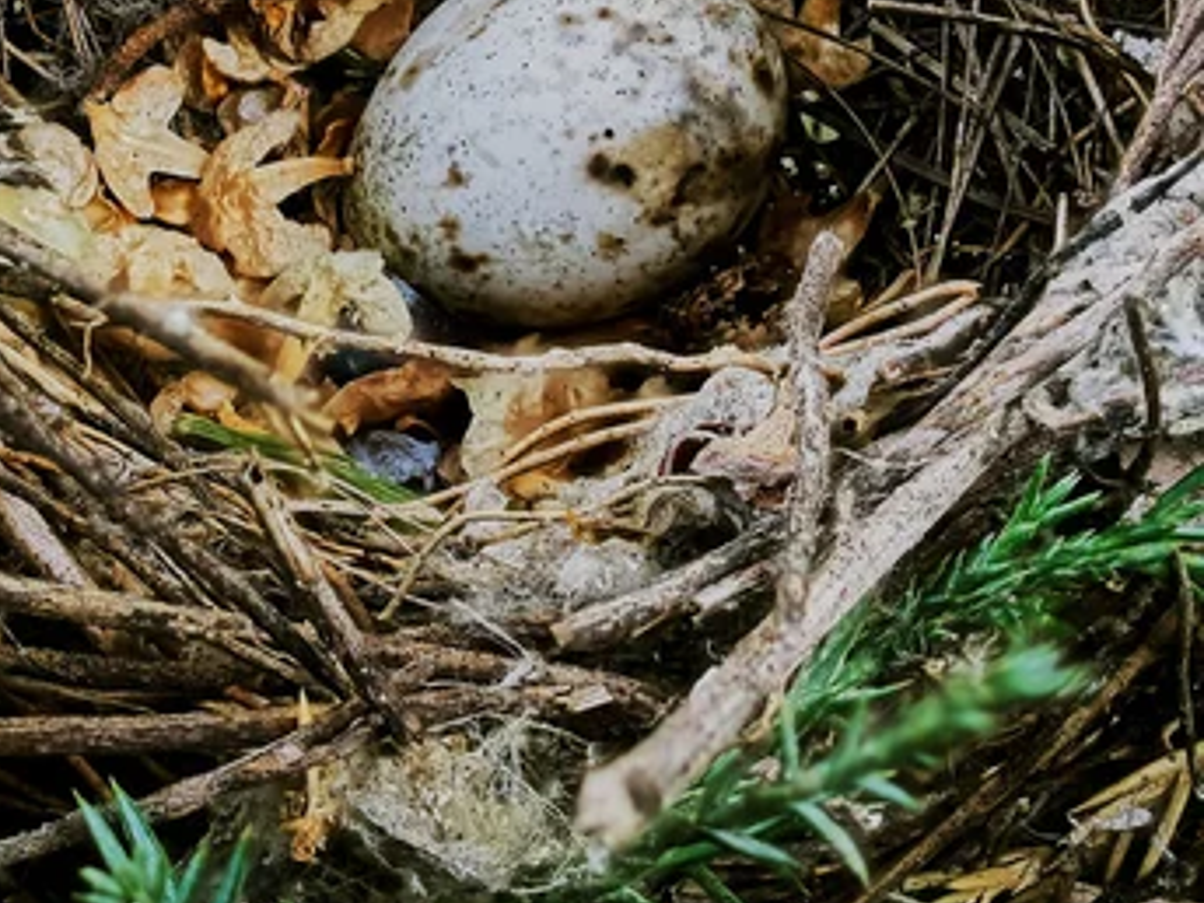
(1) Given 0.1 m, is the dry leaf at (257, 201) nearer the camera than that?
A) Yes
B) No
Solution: B
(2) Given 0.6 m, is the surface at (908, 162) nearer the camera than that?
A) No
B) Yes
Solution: B
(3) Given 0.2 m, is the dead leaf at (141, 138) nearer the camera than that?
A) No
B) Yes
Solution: A
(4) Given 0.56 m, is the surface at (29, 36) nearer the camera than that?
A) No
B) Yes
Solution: B
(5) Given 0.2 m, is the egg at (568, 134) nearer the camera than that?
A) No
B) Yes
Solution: A
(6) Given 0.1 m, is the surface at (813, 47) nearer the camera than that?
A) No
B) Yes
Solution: A
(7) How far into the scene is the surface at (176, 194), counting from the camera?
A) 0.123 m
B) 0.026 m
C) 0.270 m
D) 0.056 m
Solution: C
